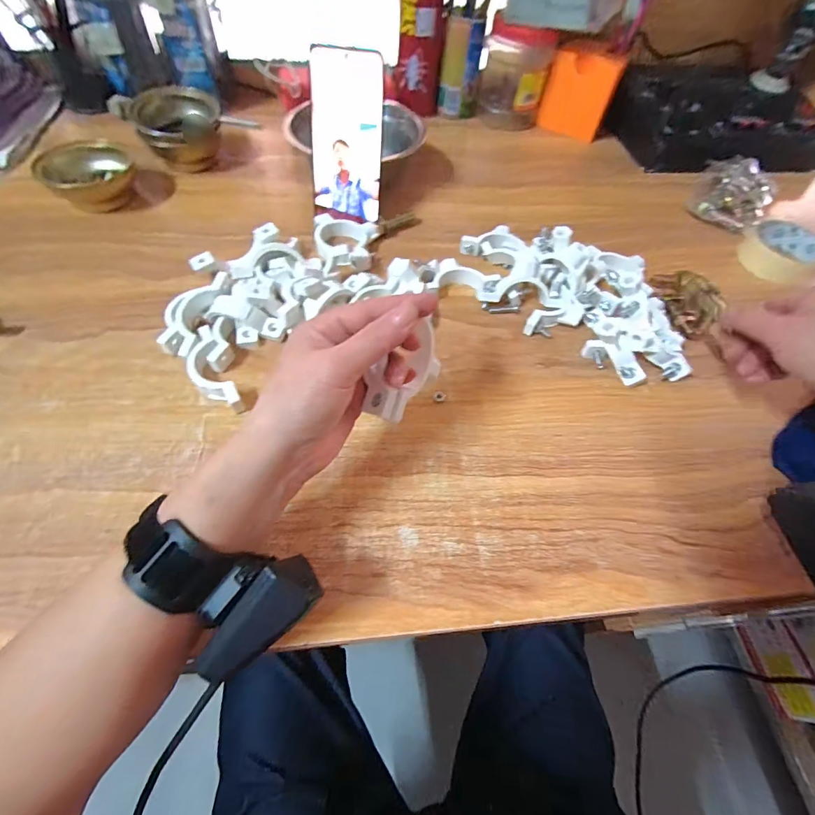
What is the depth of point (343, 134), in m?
0.427
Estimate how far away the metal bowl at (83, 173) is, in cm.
46.7
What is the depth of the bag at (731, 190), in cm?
54.1
